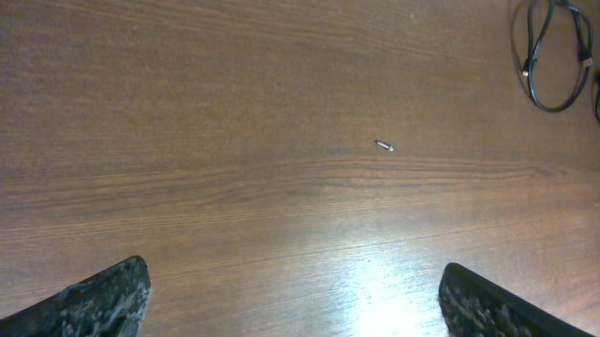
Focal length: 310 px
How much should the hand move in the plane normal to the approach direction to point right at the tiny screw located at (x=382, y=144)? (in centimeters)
right 10.0 centimeters and down 6.6 centimeters
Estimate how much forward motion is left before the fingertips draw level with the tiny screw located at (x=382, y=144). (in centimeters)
27.9 centimeters
